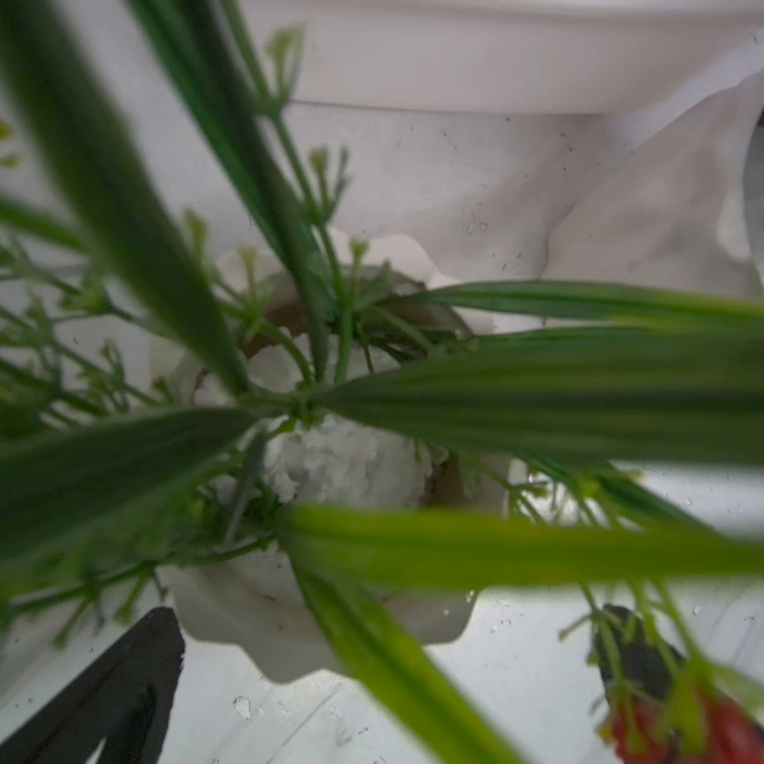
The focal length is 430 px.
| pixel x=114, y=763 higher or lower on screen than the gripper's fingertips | Lower |
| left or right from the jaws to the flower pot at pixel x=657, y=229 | Right |
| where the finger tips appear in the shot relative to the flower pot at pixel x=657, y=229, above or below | Below |
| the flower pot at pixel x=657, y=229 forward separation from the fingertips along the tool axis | 7 centimeters |
